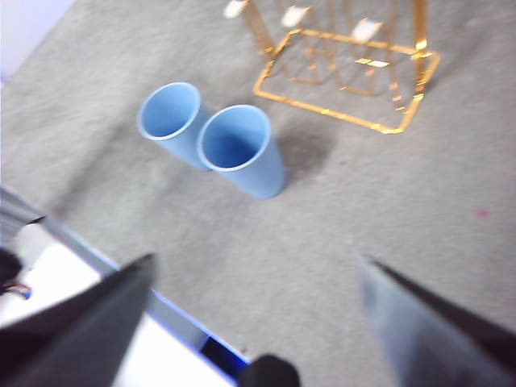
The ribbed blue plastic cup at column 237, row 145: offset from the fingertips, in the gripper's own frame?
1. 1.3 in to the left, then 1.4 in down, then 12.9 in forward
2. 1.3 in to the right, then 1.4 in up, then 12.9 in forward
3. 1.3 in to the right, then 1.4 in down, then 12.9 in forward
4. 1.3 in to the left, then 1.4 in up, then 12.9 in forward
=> 1. 1.3 in to the left, then 1.4 in down, then 12.9 in forward
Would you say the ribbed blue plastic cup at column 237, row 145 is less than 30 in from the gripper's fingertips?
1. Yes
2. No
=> 1. Yes
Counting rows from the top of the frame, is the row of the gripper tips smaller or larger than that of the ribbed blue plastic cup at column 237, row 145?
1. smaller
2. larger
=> 2. larger
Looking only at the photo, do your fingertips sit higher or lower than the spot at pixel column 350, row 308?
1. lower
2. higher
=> 2. higher
